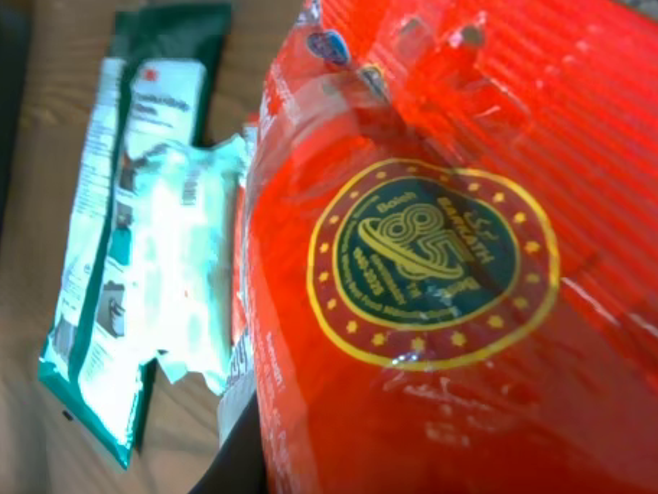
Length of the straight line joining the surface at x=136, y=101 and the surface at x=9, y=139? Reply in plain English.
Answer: Measured point to point, the surface at x=136, y=101 and the surface at x=9, y=139 are 251 millimetres apart.
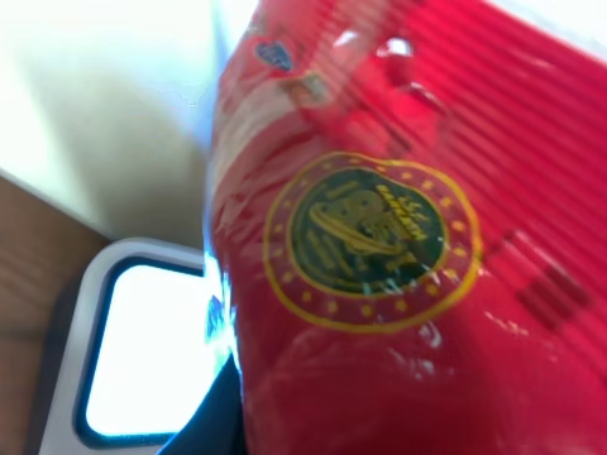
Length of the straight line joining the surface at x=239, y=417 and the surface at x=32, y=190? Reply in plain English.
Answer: Measured point to point, the surface at x=239, y=417 and the surface at x=32, y=190 are 276 millimetres apart.
